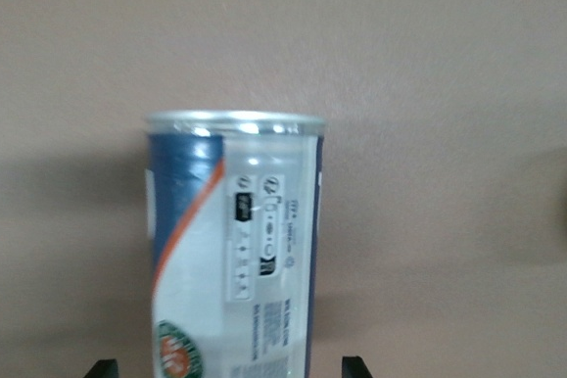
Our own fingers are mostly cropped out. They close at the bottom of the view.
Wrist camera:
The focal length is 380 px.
Q: Find the offset of the can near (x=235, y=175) from the fingertip point, expressed in the gripper frame. Reply in plain English.
A: Approximately 0.4 cm to the right, 8.1 cm up and 2.8 cm back.
